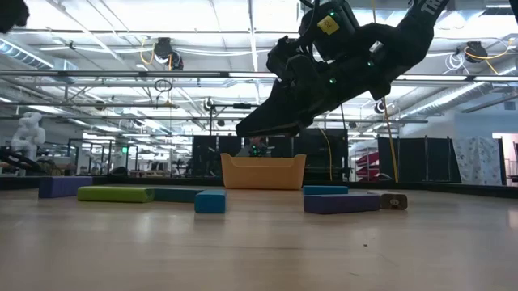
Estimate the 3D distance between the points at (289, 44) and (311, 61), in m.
0.073
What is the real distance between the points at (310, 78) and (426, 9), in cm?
23.7
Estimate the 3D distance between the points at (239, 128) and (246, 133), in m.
0.026
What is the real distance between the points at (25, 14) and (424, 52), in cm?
44.7
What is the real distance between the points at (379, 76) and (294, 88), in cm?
12.8
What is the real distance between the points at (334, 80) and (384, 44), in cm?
8.7
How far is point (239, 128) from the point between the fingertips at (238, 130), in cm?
1.4
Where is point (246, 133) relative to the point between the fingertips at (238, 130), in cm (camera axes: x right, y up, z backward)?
1.0, -0.4, -1.0
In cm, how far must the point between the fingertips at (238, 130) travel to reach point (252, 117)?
3.0
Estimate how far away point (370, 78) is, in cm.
35.1
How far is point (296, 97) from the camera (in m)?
0.314
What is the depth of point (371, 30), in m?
0.344
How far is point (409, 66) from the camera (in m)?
0.352
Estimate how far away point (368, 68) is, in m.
0.346
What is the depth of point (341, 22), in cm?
35.2
